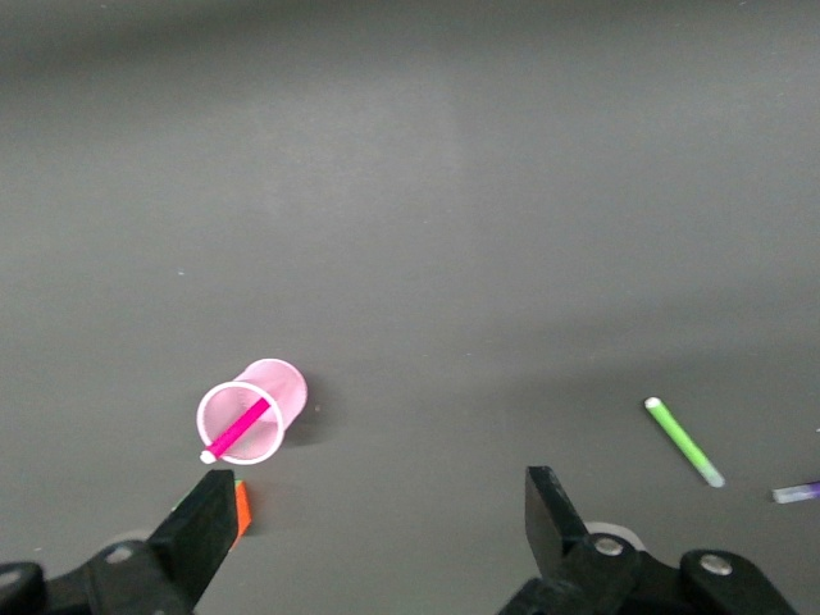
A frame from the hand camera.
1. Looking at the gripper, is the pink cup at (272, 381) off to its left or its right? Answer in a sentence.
In this image, the pink cup at (272, 381) sits on the gripper's left.
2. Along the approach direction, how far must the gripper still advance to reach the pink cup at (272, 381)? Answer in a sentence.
Projected onto the approach axis, the distance from the fingertips to the pink cup at (272, 381) comes to 38 centimeters.
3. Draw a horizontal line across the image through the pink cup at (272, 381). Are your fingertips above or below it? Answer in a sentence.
The fingertips appear below the pink cup at (272, 381) in the image.
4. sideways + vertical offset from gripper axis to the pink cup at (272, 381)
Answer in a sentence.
The in-plane displacement from the gripper axis to the pink cup at (272, 381) amounts to 15 centimeters to the left and 5 centimeters down.
